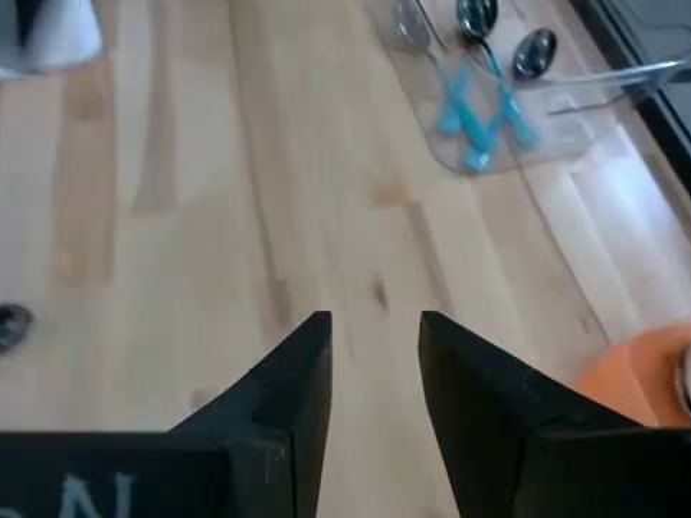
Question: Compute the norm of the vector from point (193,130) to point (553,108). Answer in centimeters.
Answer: around 31 cm

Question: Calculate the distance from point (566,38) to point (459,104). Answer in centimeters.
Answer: around 16 cm

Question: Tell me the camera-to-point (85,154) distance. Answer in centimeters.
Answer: around 35 cm

